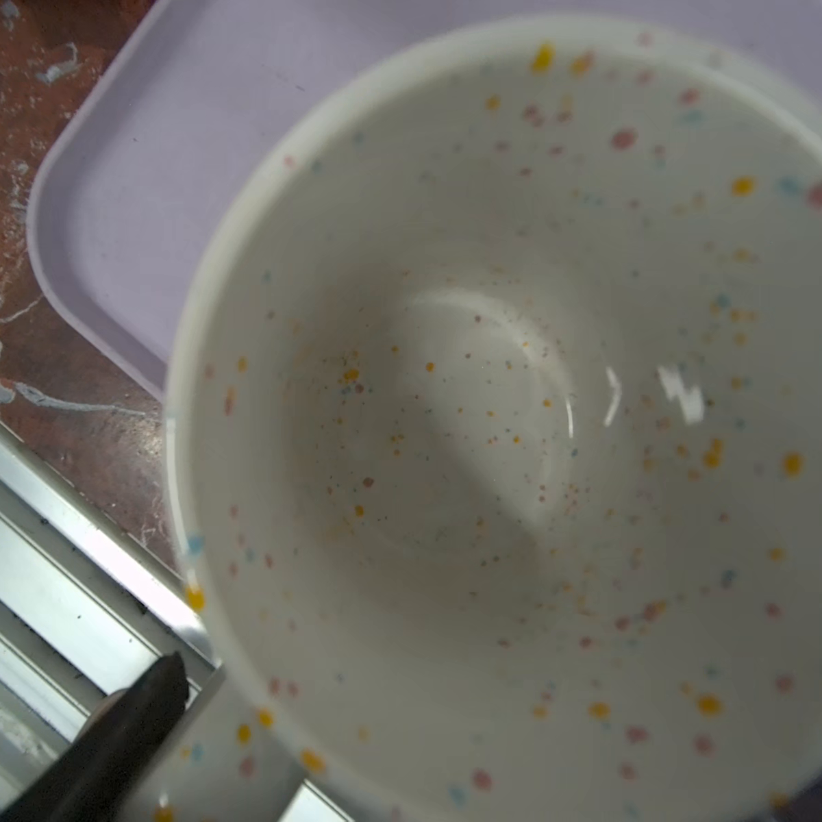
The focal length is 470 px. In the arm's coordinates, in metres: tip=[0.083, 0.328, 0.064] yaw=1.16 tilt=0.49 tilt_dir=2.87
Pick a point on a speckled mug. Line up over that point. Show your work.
Speckled mug: at (438, 366)
Going straight down, the gripper lands at: (370, 586)
Gap right in the image ≈ 0.019 m
Gap up in the image ≈ 0.063 m
Image right, in the arm's axes = (cos(yaw), sin(yaw)) = (cos(1.16), sin(1.16)) = (0.399, 0.917)
Image up, in the arm's axes = (-sin(yaw), cos(yaw)) = (-0.917, 0.399)
Move = gap right * image right + gap up * image up = 0.019 * (0.399, 0.917) + 0.063 * (-0.917, 0.399) = (-0.050, 0.043) m
Target = tip + move = (0.083, 0.328) + (-0.050, 0.043) = (0.033, 0.371) m
Length of the move = sqrt((-0.050)^2 + 0.043^2) = 0.066 m
Lined up before the move (within 0.02 m)? 0.066 >= 0.02, so no
